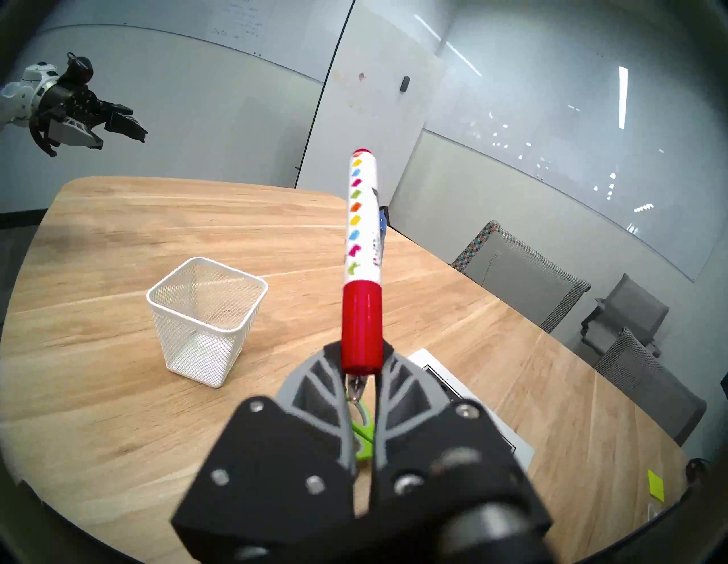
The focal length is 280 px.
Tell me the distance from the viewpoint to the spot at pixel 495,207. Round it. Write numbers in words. Two hundred thirty-four centimetres.
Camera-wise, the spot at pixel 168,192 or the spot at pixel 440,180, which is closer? The spot at pixel 168,192.
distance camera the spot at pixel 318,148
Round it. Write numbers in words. Two hundred thirteen centimetres.
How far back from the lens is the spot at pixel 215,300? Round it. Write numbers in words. Thirty-three centimetres.
